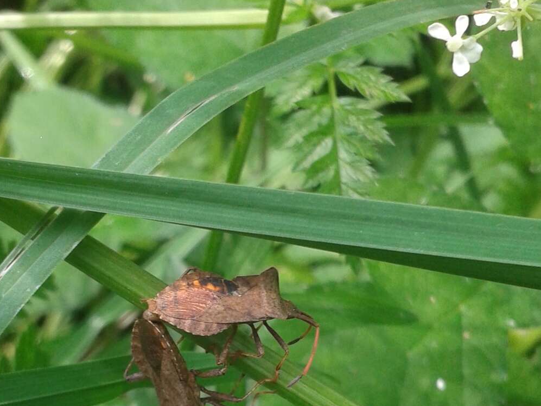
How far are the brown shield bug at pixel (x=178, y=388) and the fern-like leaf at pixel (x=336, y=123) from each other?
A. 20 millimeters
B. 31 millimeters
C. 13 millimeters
B. 31 millimeters

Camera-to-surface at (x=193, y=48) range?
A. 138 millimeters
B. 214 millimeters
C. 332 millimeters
A. 138 millimeters

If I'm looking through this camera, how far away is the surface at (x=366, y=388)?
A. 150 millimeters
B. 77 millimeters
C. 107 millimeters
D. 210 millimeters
C. 107 millimeters

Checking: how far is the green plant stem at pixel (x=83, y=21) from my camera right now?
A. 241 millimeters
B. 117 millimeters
B. 117 millimeters

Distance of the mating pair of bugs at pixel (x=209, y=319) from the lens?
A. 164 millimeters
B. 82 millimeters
B. 82 millimeters

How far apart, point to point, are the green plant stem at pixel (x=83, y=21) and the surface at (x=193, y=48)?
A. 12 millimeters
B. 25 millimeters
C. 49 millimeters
B. 25 millimeters

